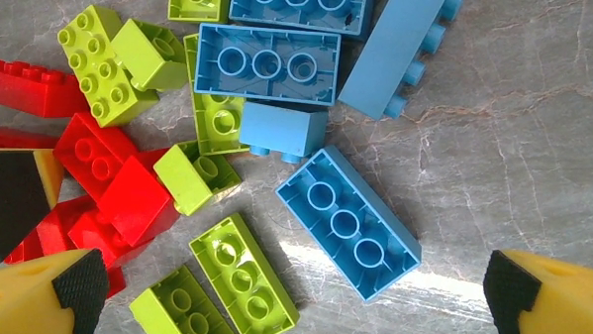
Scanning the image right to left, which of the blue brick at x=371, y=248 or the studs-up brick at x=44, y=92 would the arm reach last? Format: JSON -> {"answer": "the studs-up brick"}
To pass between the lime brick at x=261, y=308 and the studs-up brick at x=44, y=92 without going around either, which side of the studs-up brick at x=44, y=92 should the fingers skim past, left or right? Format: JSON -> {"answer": "right"}
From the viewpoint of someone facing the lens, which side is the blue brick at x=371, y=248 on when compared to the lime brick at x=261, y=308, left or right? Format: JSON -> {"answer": "left"}
